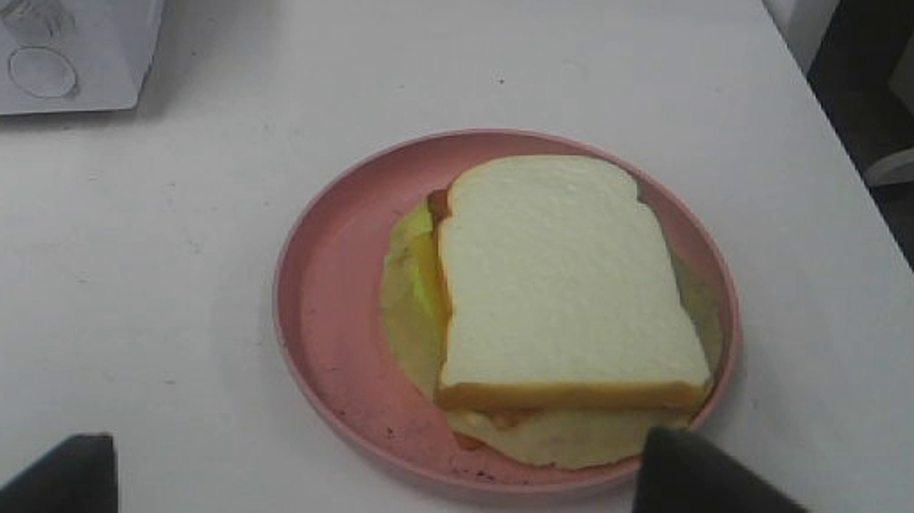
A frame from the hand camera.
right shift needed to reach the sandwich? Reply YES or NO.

YES

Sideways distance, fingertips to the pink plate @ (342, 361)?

That's 1.0 cm left.

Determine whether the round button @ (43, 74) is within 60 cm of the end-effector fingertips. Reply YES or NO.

YES

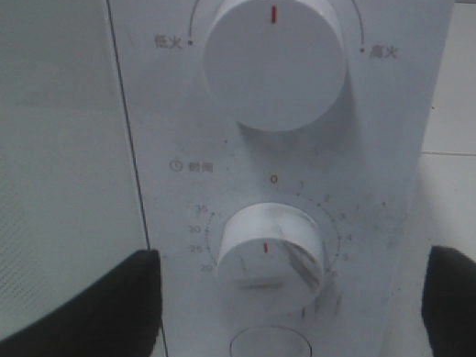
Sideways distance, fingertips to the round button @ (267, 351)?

That's 1.0 cm left.

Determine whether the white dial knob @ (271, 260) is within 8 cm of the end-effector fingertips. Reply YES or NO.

YES

